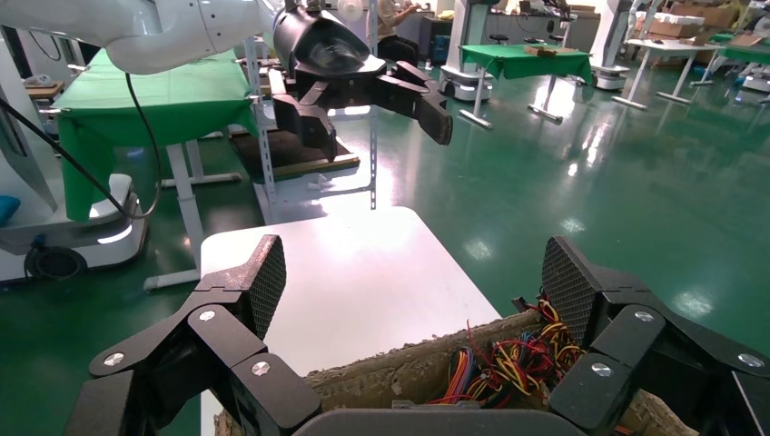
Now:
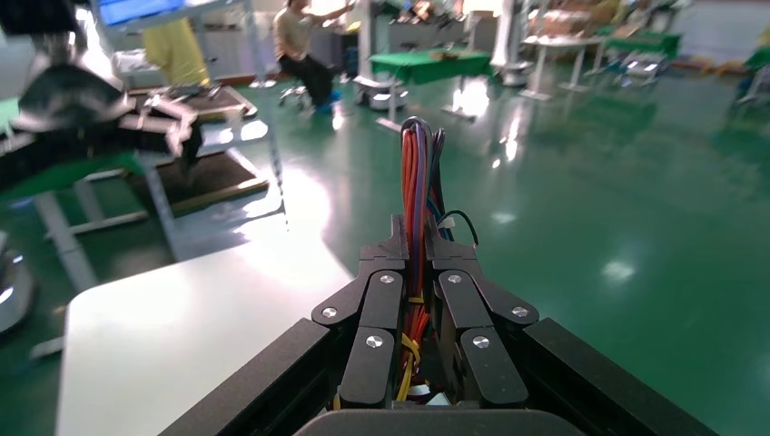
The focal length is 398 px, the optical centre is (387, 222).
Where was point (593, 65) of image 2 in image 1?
[702, 75]
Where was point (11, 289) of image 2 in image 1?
[131, 226]
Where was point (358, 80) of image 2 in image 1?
[445, 69]
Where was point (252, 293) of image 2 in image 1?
[361, 259]
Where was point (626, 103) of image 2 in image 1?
[735, 120]
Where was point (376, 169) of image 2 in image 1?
[456, 159]
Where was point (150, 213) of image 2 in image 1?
[247, 174]
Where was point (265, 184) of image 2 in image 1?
[357, 161]
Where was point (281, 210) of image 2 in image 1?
[371, 187]
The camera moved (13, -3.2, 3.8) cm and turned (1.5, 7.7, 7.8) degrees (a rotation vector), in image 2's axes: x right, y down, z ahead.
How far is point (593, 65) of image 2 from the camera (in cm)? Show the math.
Same point in image 1: (702, 75)
Lens distortion: small
With the camera's turn undone = (702, 75) rotated by (-1.5, -7.7, -7.8) degrees = (601, 65)
Disparity in x = 601 - 593 = 8 px, too small to triangulate
Estimated depth ≈ 587.0 cm
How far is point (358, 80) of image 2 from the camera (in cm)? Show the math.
Same point in image 1: (445, 69)
Lens distortion: small
With the camera's turn undone = (445, 69) rotated by (-1.5, -7.7, -7.8) degrees = (371, 79)
Disparity in x = 371 - 358 = 13 px
Pixels from centre = 371 - 387 = -16 px
Depth = (focal length × move right - pixels from centre × move ahead) / disparity = (398 × 13 - (-16) × 3.8) / 13 = (5174 - (-60.8)) / 13 = 5234.8 / 13 = 402.7 cm
